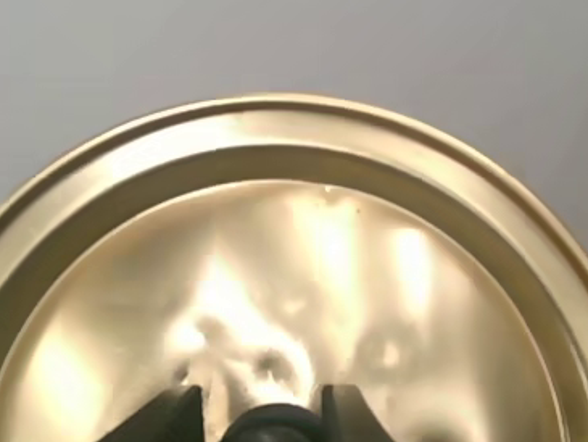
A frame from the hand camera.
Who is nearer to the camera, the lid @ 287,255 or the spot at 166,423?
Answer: The spot at 166,423, I think.
